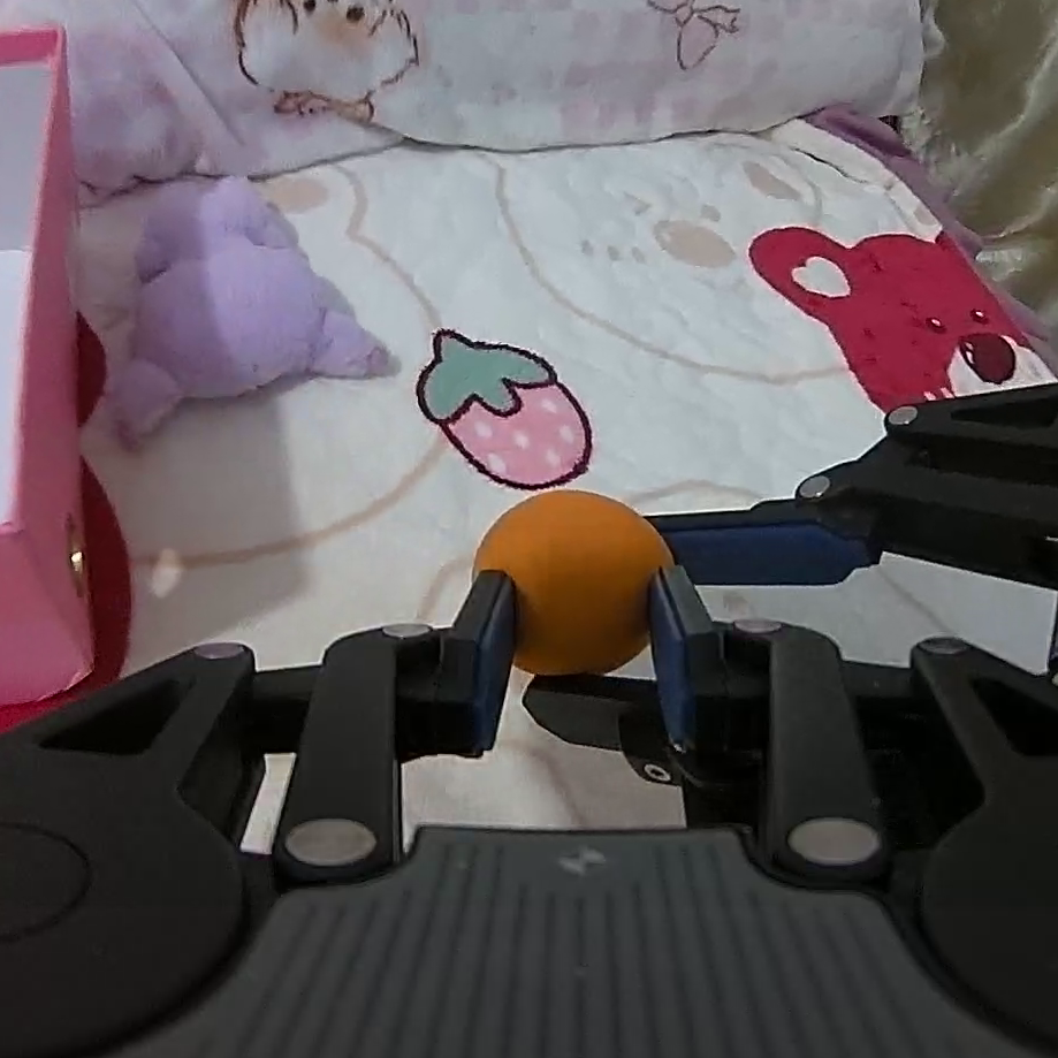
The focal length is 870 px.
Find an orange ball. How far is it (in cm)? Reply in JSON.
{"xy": [581, 557], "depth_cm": 16.2}
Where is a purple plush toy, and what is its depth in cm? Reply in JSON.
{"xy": [236, 313], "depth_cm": 28.9}
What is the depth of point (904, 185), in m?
0.546
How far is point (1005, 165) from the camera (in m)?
0.825
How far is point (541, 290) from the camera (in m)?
0.388
